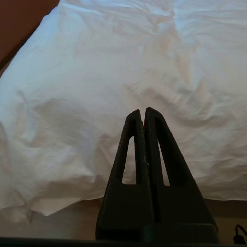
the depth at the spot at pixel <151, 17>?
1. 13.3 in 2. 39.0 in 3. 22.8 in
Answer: 3
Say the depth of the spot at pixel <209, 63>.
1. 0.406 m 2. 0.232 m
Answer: 1
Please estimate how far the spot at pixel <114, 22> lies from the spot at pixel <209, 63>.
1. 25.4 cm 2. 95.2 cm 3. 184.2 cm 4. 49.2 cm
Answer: 1
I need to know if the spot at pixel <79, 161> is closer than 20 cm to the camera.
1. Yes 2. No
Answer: 2
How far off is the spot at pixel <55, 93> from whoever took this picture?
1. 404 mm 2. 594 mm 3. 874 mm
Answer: 1
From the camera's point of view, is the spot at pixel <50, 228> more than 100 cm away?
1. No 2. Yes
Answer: 1
